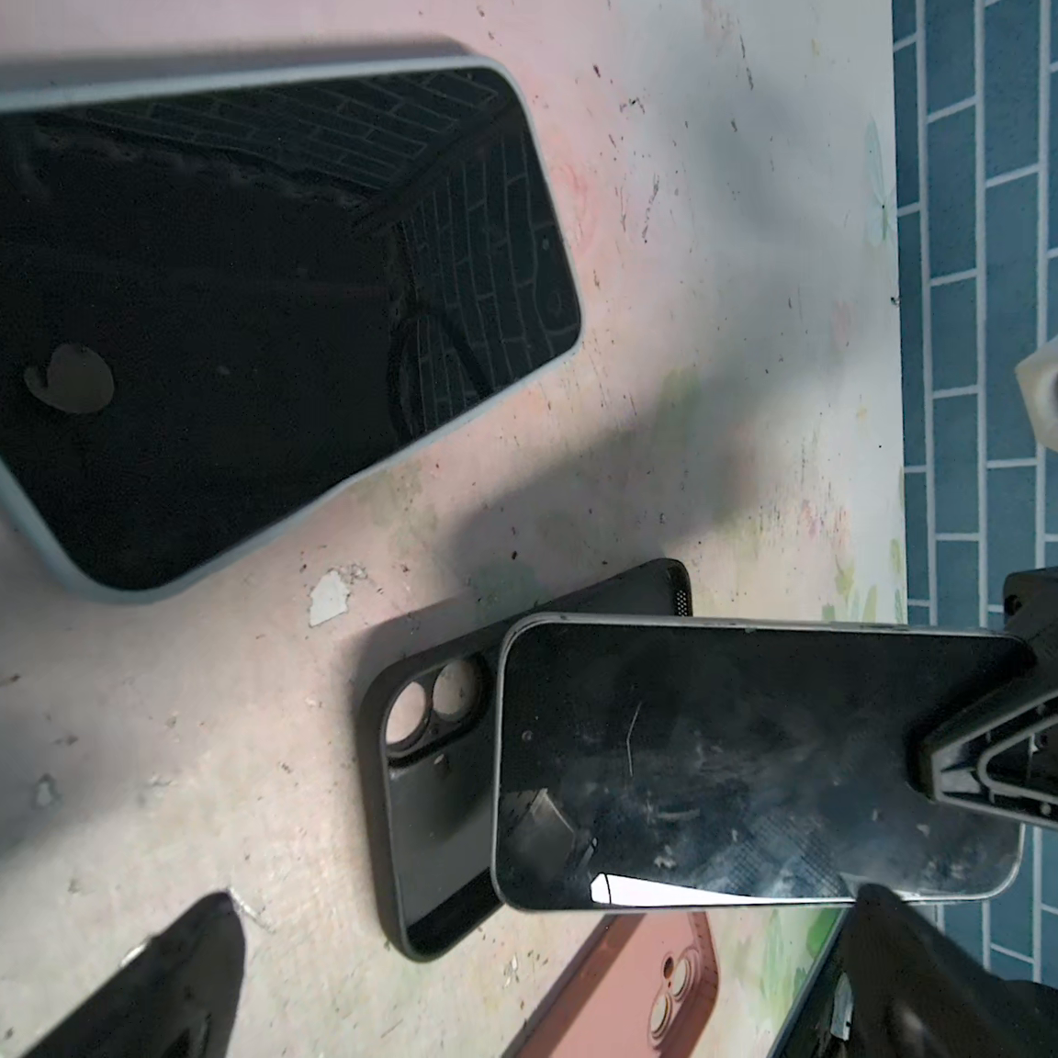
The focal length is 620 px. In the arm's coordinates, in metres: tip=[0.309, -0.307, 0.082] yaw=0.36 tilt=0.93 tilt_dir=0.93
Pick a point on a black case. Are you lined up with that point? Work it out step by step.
Black case: at (426, 780)
Spot straight below the gripper: (298, 794)
Error right in the image ≈ 0.033 m
Error up in the image ≈ -0.005 m (measured in the arm's xy plane; from this camera angle, the point appears above the landing spot)
Image right, in the arm's axes = (cos(yaw), sin(yaw)) = (cos(0.36), sin(0.36)) = (0.936, 0.352)
Image up, in the arm's axes = (-sin(yaw), cos(yaw)) = (-0.352, 0.936)
Move = error right × image right + error up × image up = 0.033 × (0.936, 0.352) + (-0.005) × (-0.352, 0.936) = (0.033, 0.007) m
Target = tip + move = (0.309, -0.307) + (0.033, 0.007) = (0.342, -0.300) m
Length of the move = √(0.033² + 0.007²) = 0.034 m
Lined up (within 0.02 m)? 0.034 ≥ 0.02, so no
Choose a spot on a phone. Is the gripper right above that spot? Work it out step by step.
Phone: at (702, 746)
Spot straight below the gripper: (298, 794)
Error right in the image ≈ 0.064 m
Error up in the image ≈ 0.009 m
Image right, in the arm's axes = (cos(yaw), sin(yaw)) = (cos(0.36), sin(0.36)) = (0.936, 0.352)
Image up, in the arm's axes = (-sin(yaw), cos(yaw)) = (-0.352, 0.936)
Move = error right × image right + error up × image up = 0.064 × (0.936, 0.352) + 0.009 × (-0.352, 0.936) = (0.057, 0.031) m
Target = tip + move = (0.309, -0.307) + (0.057, 0.031) = (0.366, -0.276) m
Length of the move = √(0.057² + 0.031²) = 0.065 m
Lined up (within 0.02 m)? 0.065 ≥ 0.02, so no
